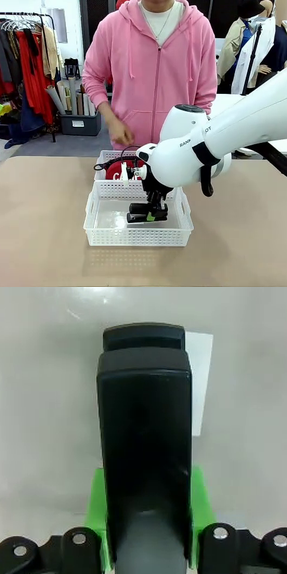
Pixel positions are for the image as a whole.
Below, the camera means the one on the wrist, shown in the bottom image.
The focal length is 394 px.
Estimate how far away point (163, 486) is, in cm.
11.3
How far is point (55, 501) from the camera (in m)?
0.19
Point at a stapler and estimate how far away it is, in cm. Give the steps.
Location: (143, 428)
Edge pixels: (102, 467), (190, 466)
Size in pixels = sqrt((190 - 102)**2 + (467 - 466)**2) = 88 px
Real size ~ 2.5 cm
Depth = focal length * real size / size in pixels = 394 * 2.5 / 88 = 11.2 cm
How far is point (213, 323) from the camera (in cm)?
18.3
